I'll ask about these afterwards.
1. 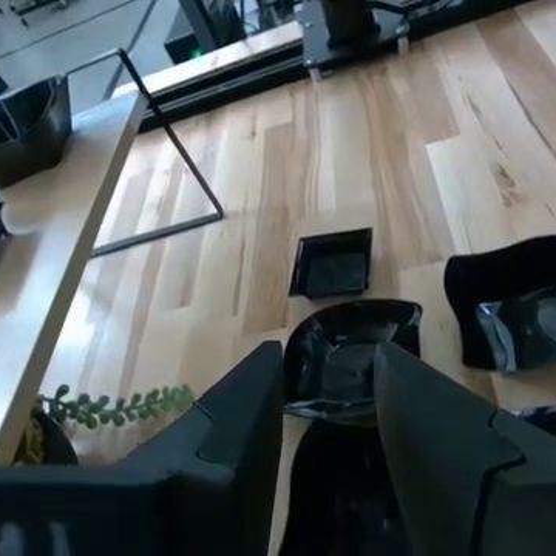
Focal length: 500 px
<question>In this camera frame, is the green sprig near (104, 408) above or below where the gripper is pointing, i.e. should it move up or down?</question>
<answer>down</answer>
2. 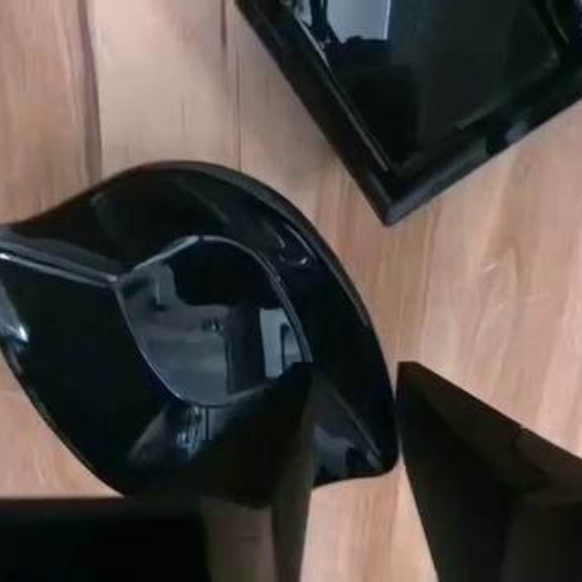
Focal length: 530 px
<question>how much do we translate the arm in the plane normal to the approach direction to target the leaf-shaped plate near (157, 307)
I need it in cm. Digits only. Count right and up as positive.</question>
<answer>[-4.6, 1.0]</answer>
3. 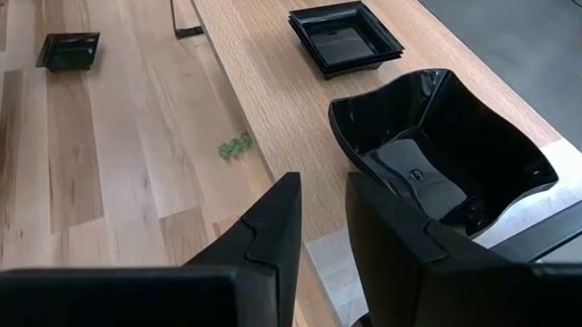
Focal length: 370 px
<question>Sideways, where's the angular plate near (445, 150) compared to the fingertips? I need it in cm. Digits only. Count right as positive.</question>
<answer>7.9</answer>
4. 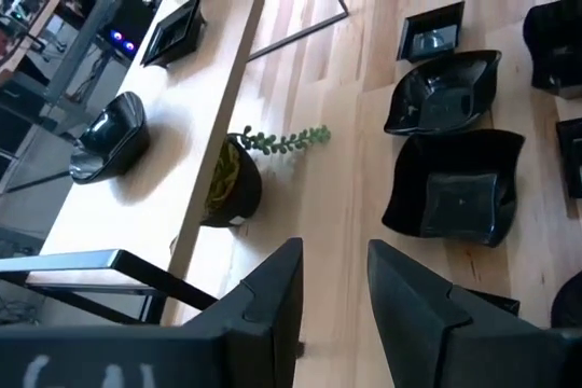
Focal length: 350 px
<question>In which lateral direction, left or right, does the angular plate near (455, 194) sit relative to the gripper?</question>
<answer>right</answer>
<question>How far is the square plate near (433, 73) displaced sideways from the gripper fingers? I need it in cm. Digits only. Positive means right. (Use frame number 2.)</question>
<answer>1.7</answer>
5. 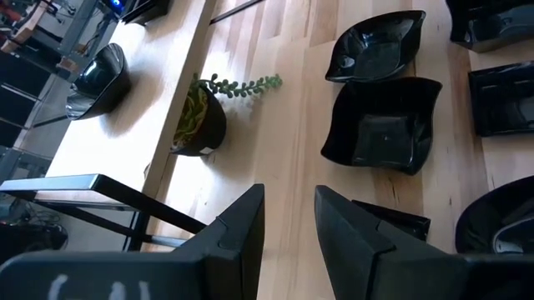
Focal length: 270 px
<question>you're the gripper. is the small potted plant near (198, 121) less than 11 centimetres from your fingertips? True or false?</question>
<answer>false</answer>
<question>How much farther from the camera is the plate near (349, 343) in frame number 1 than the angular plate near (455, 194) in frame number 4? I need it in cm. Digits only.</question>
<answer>6.0</answer>
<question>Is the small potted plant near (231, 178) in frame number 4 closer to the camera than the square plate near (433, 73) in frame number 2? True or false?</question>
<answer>false</answer>
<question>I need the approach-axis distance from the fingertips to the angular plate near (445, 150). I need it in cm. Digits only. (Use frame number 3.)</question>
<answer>9.9</answer>
